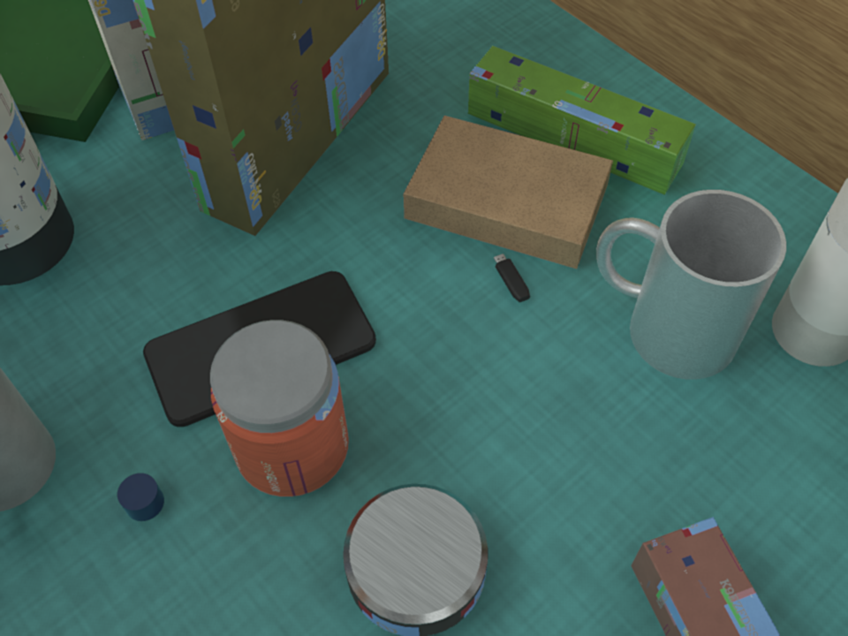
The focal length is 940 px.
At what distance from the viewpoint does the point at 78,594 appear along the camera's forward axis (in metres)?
0.572

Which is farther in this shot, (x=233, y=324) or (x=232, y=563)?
(x=233, y=324)

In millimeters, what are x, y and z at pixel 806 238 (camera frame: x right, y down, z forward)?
(292, -60, 719)

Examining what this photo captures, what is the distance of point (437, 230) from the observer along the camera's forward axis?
2.382 feet

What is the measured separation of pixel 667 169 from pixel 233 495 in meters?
0.401

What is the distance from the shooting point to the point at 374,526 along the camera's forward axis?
0.558m

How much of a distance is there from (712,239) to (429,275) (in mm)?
203

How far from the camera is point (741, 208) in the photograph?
0.603m

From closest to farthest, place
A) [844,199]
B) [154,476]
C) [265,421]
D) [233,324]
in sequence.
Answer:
[265,421]
[844,199]
[154,476]
[233,324]

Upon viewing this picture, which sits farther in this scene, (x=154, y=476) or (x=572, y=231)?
(x=572, y=231)

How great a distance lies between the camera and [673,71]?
1.141 meters

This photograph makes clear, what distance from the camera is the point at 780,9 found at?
0.972 metres

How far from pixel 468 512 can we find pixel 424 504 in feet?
0.088

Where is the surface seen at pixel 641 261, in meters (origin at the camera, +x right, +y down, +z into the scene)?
(0.163, -0.042, 0.708)

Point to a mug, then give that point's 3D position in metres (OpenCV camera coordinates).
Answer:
[686, 303], at (0.163, -0.009, 0.586)

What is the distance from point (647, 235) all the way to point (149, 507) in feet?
1.175

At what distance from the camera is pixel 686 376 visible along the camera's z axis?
0.649 meters

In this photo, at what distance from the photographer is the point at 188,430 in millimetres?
633

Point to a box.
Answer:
[579, 117]
